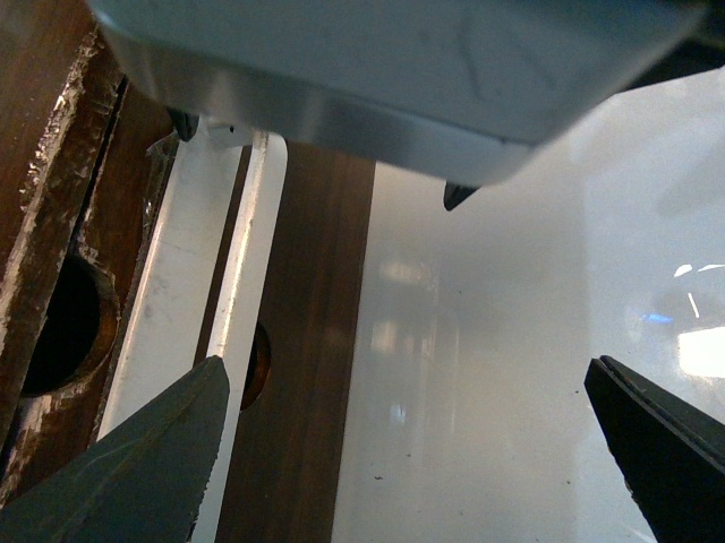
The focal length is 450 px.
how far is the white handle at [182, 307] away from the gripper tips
9.1cm
